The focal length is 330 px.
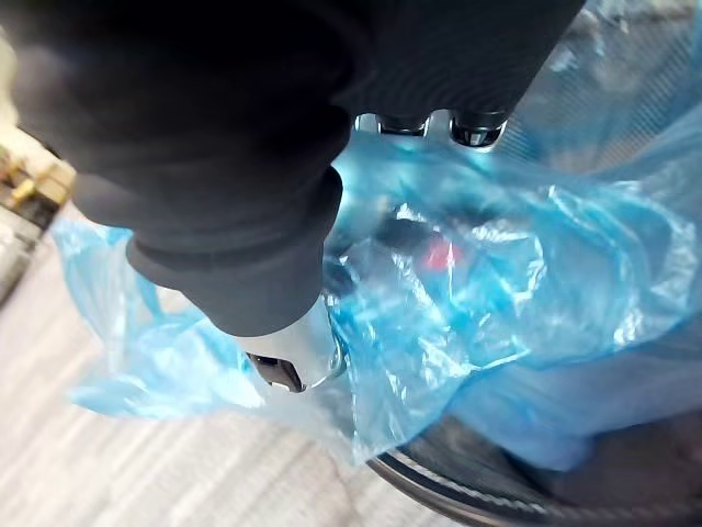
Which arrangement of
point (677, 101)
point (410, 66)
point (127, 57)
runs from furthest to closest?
point (677, 101), point (410, 66), point (127, 57)

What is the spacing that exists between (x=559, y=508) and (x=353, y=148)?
0.575 feet

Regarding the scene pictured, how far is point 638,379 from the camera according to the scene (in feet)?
0.416

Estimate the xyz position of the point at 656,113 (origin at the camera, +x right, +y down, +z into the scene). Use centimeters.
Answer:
(13.7, -7.1, 14.1)

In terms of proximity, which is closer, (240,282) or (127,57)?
(127,57)

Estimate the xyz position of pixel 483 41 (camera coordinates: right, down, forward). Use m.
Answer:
(0.022, -0.037, 0.052)

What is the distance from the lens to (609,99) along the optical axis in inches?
5.72

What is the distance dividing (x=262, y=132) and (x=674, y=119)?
181 millimetres

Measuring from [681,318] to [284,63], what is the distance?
0.143 m

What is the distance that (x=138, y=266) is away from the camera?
0.060 meters

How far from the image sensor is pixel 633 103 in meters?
0.143

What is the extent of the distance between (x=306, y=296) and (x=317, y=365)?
3.8cm

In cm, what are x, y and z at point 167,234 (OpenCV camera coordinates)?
(-2.8, -0.7, 5.3)

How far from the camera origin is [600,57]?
146mm

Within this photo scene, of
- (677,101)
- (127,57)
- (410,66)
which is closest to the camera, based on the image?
(127,57)

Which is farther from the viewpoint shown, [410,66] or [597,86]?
[597,86]

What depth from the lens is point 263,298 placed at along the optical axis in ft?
0.237

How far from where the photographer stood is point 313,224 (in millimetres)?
62

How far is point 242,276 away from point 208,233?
0.042ft

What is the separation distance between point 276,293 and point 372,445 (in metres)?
0.098

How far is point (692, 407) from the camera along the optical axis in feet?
0.381

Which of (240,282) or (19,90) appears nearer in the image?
(19,90)

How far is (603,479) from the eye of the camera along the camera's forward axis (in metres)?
0.123
